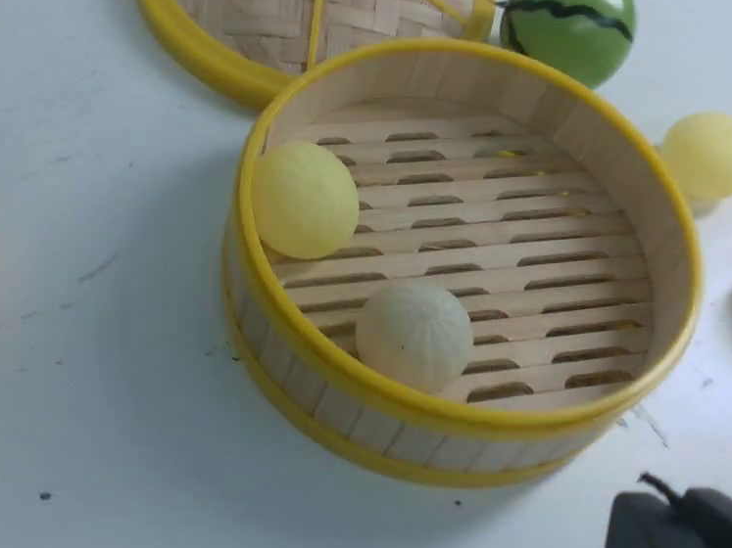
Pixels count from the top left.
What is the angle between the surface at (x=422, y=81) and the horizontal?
84 deg
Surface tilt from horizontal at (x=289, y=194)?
21 deg
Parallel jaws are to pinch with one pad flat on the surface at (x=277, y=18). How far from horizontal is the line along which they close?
73 deg
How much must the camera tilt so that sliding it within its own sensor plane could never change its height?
37 deg
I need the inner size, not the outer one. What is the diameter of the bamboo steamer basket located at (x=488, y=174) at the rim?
20.8 centimetres
